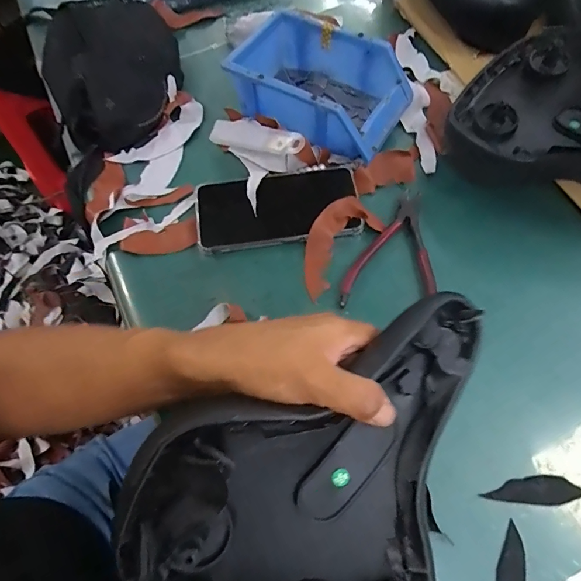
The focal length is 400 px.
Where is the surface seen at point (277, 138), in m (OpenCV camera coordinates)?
(-0.013, -0.159, 0.417)

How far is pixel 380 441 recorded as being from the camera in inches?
9.29

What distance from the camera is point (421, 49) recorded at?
521mm

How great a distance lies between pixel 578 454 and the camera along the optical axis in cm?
30.8

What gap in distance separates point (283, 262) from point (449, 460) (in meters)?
0.231

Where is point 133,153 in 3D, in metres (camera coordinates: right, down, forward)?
(-0.180, -0.158, 0.468)

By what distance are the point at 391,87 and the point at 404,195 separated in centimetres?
12.9

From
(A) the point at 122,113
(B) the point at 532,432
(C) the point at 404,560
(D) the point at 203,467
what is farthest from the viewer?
(A) the point at 122,113

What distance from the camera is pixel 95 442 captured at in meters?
0.495

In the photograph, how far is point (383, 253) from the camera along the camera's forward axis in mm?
399

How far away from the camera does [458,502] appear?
0.296 metres

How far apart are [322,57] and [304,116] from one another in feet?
0.319

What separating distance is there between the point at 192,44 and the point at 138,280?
0.367 m

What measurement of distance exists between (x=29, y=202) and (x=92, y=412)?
1.313 m

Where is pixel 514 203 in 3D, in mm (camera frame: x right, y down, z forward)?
(234, -91, 409)

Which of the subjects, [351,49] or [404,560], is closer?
[404,560]

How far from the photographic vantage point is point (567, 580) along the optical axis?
276 millimetres

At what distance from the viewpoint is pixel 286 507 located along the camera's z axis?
24.1cm

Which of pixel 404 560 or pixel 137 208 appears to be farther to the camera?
pixel 137 208

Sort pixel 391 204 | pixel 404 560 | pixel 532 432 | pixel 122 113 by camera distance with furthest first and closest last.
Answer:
pixel 122 113 → pixel 391 204 → pixel 532 432 → pixel 404 560

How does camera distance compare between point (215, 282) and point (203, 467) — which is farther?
point (215, 282)

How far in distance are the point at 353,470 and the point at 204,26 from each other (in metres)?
0.617

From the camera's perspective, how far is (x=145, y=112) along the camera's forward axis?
1.572 ft
